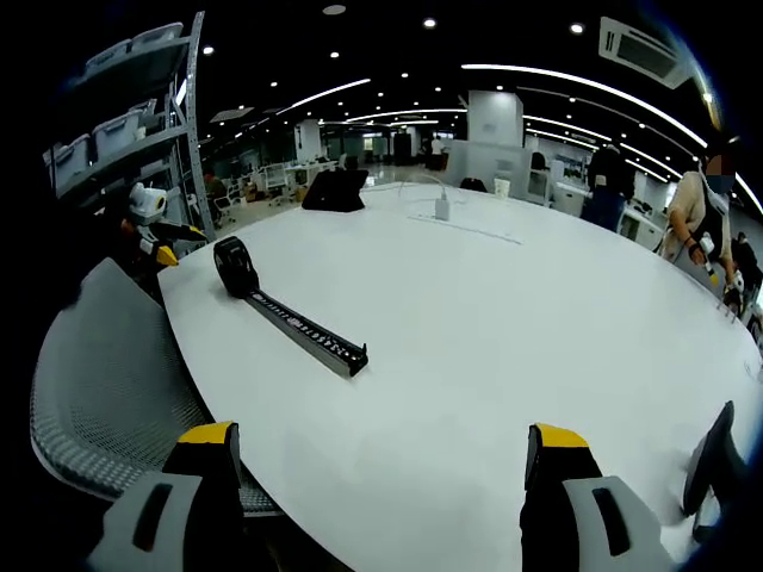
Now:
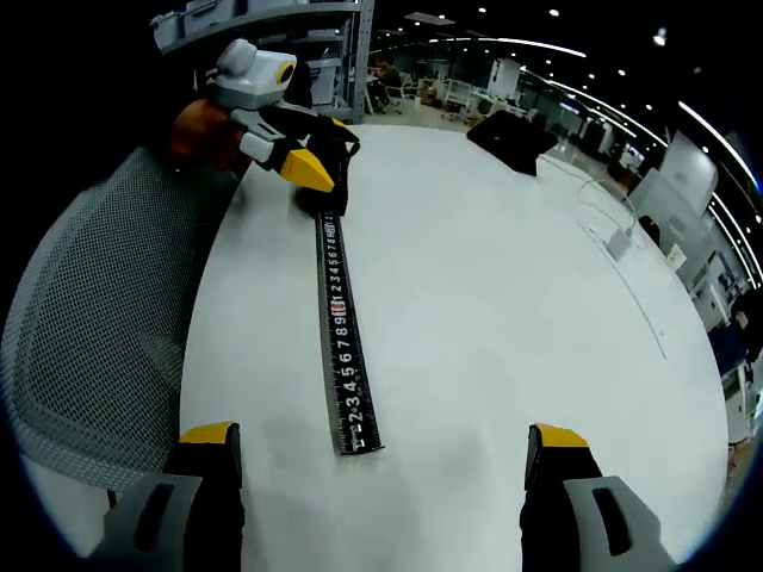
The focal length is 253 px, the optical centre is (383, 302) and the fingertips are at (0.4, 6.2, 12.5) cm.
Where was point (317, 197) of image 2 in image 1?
[237, 282]
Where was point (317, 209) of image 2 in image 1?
[240, 291]
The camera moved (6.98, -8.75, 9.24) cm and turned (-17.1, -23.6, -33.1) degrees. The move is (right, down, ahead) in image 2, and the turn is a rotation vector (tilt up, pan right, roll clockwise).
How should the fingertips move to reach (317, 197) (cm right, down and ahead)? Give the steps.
In image 1: (237, 282)
Lens distortion: too large to triangulate
Estimated depth ≈ 24.5 cm
Right of the camera ≈ -7.0 cm
Down from the camera ≈ -11.2 cm
Offset = (right, down, depth) - fingertips = (-7.0, -11.2, 24.5) - (0.4, 6.2, 12.5) = (-7.4, -17.4, 12.0) cm
Would closing now pinch that exact spot? no
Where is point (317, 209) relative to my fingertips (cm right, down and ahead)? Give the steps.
In image 1: (240, 291)
Lens distortion: too large to triangulate
Estimated depth ≈ 25.3 cm
Right of the camera ≈ -7.1 cm
Down from the camera ≈ -10.1 cm
Offset = (right, down, depth) - fingertips = (-7.1, -10.1, 25.3) - (0.4, 6.2, 12.5) = (-7.5, -16.3, 12.8) cm
Would closing now pinch that exact spot? no
